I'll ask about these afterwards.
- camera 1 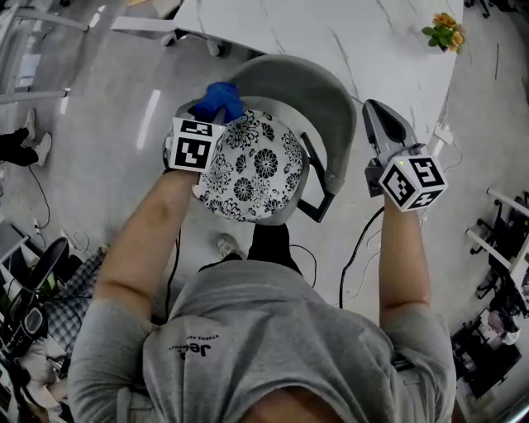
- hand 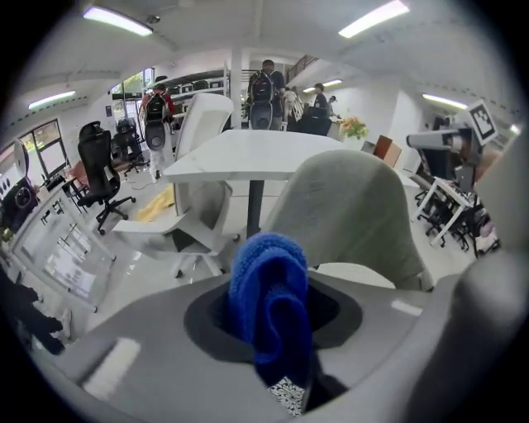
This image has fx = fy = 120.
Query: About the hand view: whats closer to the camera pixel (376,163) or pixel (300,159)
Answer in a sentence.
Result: Pixel (376,163) is nearer the lens.
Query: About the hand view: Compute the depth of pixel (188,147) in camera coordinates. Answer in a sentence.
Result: Its depth is about 9.8in.
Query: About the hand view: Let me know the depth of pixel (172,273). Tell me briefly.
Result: About 25.1in from the camera.
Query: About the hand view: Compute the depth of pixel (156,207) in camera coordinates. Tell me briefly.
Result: Somewhere near 20.7in.
